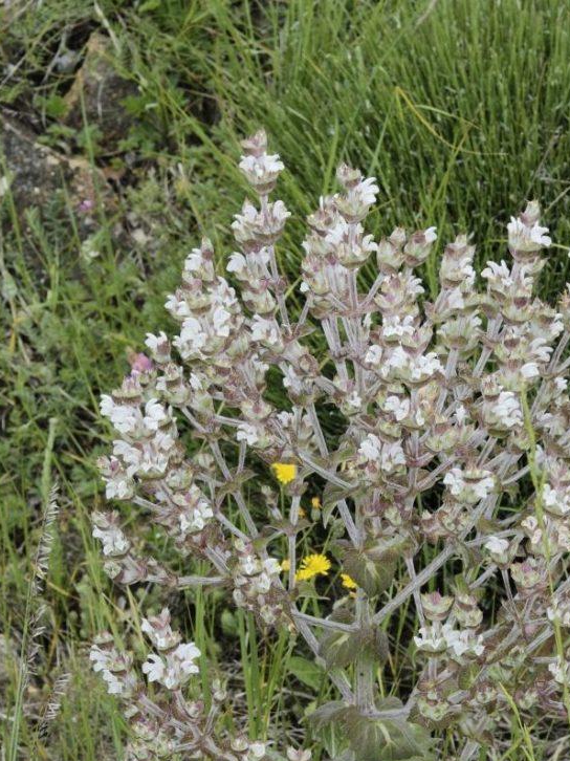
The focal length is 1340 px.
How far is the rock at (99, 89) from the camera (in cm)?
381.4
